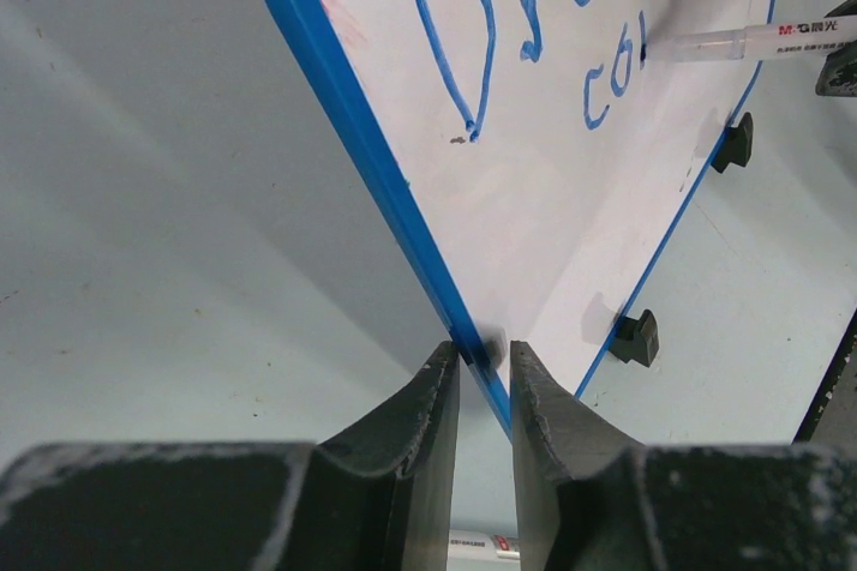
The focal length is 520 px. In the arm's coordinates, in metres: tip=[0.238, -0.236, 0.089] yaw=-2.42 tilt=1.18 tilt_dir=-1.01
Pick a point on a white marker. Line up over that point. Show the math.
White marker: at (810, 38)
Going straight down, the gripper lands at: (485, 354)
Error right in the picture: about 0.084 m
Error up in the picture: about 0.090 m
Picture right, in the arm's axes = (cos(yaw), sin(yaw)) = (cos(-2.42), sin(-2.42)) = (-0.751, -0.661)
Picture up, in the arm's axes = (-sin(yaw), cos(yaw)) = (0.661, -0.751)
Move = error right * picture right + error up * picture up = 0.084 * (-0.751, -0.661) + 0.090 * (0.661, -0.751) = (-0.004, -0.123) m
New position = tip + move = (0.238, -0.236) + (-0.004, -0.123) = (0.234, -0.359) m
Length of the move = sqrt((-0.004)^2 + (-0.123)^2) = 0.123 m
Lined up to begin with (within 0.02 m)? 0.123 >= 0.02, so no
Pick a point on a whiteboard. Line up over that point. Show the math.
Whiteboard: at (531, 138)
Going straight down, the gripper lands at: (485, 354)
Error right in the picture: about -0.002 m
Error up in the picture: about 0.048 m
Picture right, in the arm's axes = (cos(yaw), sin(yaw)) = (cos(-2.42), sin(-2.42)) = (-0.751, -0.661)
Picture up, in the arm's axes = (-sin(yaw), cos(yaw)) = (0.661, -0.751)
Move = error right * picture right + error up * picture up = -0.002 * (-0.751, -0.661) + 0.048 * (0.661, -0.751) = (0.033, -0.035) m
New position = tip + move = (0.238, -0.236) + (0.033, -0.035) = (0.271, -0.271) m
Length of the move = sqrt(0.033^2 + (-0.035)^2) = 0.048 m
Lined up to begin with (within 0.02 m)? 0.048 >= 0.02, so no
